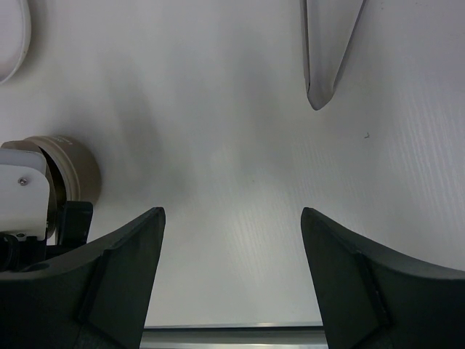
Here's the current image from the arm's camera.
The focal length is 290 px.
the white plate at (15, 17) left/right from fingers (inches): 11 left
remaining gripper advance to the white plate at (15, 17) (inches): 12
